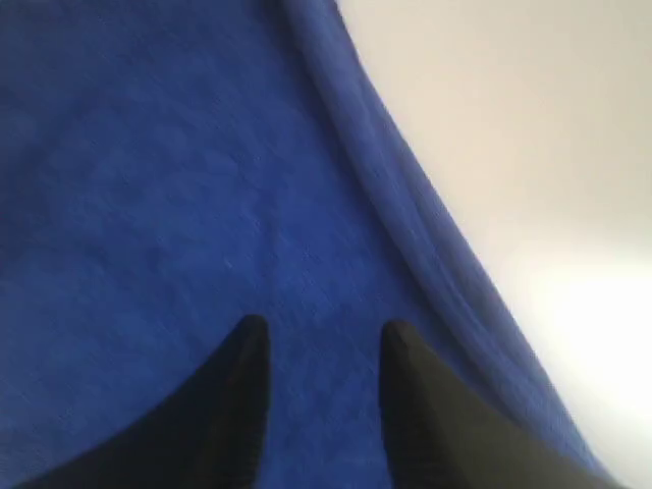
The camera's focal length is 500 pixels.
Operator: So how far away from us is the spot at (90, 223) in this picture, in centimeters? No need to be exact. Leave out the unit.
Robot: 19
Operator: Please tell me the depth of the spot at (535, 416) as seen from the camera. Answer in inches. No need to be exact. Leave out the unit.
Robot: 10
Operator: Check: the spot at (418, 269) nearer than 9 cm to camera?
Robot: No
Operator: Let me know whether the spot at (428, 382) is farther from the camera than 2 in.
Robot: Yes
